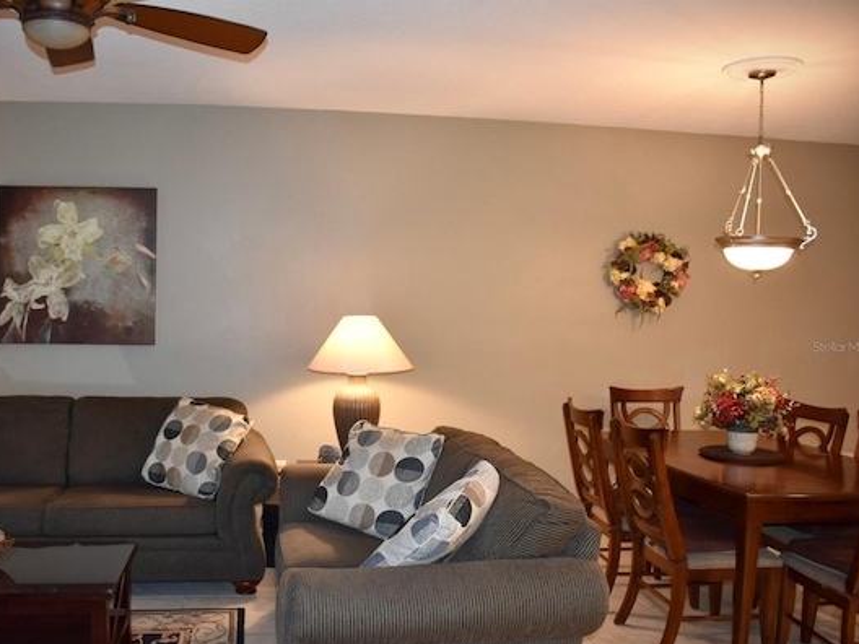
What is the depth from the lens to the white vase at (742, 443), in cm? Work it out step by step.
Opposite edges: (726, 443), (757, 443)
Physical size across the view ≈ 13.8 cm
Apparent size = 757 - 726 = 31 px
Focal length ≈ 810 px
Distance from the camera = focal length · physical size / apparent size = 810 · 13.8 / 31 = 360.6 cm
